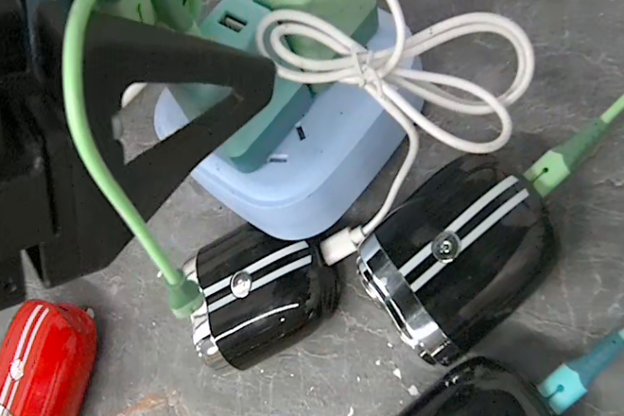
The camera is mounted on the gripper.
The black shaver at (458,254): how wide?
2.6 in
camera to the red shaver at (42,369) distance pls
12.8 in
